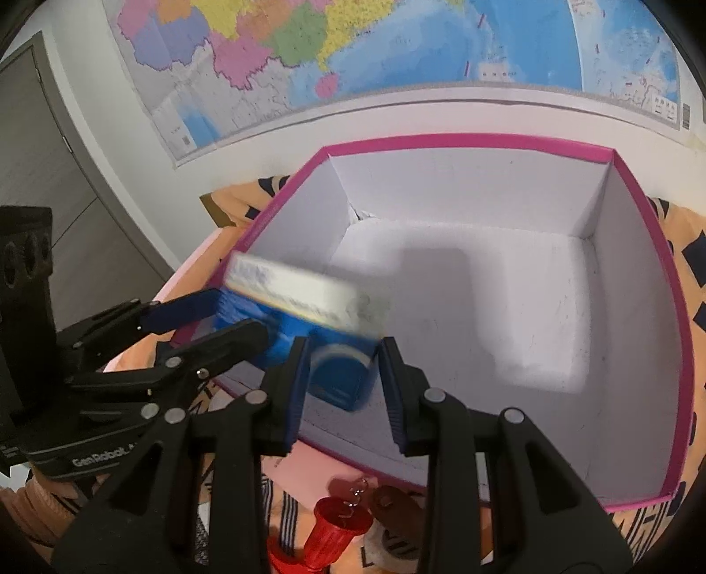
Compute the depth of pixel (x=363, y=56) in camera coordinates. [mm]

around 210 millimetres

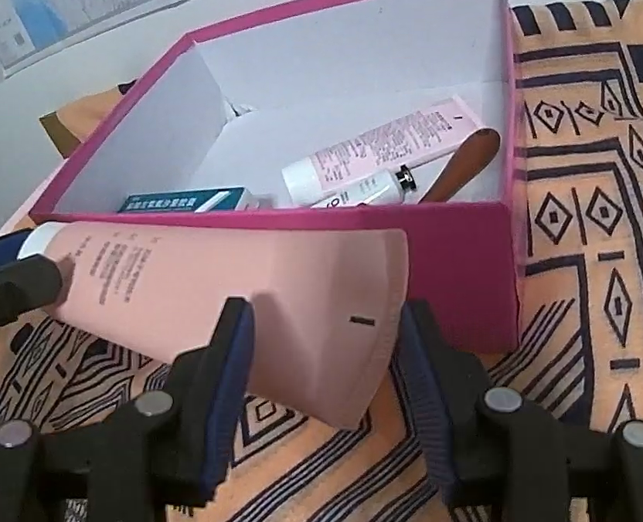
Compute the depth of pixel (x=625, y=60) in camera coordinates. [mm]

around 281 millimetres

